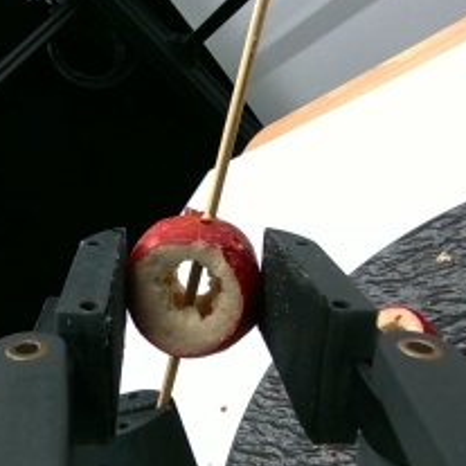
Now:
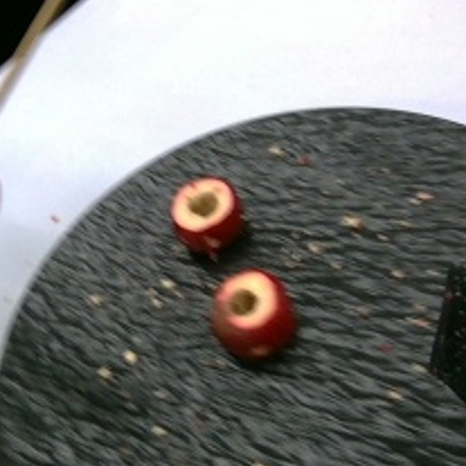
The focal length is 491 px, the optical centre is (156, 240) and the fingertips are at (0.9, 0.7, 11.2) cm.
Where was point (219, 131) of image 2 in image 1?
[369, 261]
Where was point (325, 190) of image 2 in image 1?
out of view
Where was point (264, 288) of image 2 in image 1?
out of view
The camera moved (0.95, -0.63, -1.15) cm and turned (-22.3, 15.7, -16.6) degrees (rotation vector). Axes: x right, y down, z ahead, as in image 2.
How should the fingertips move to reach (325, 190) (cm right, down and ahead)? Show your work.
In image 1: out of view, so can't triangulate
Depth by eye ≈ 19.9 cm
Right of the camera = (x - centre x) · depth / focal length = (325 - 156) · 19.9 / 491 = 6.8 cm
Down from the camera = (y - centre y) · depth / focal length = (190 - 240) · 19.9 / 491 = -2.0 cm
From the fingertips = (right, down, depth) - fingertips = (6.8, -2.0, 19.9) - (0.9, 0.7, 11.2) = (5.9, -2.7, 8.7) cm
Would the fingertips close on that exact spot? no
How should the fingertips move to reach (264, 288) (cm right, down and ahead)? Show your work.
In image 1: out of view, so can't triangulate
Depth by eye ≈ 16.4 cm
Right of the camera = (x - centre x) · depth / focal length = (264 - 156) · 16.4 / 491 = 3.6 cm
Down from the camera = (y - centre y) · depth / focal length = (288 - 240) · 16.4 / 491 = 1.6 cm
From the fingertips = (right, down, depth) - fingertips = (3.6, 1.6, 16.4) - (0.9, 0.7, 11.2) = (2.7, 0.9, 5.2) cm
Would the fingertips close on that exact spot? no
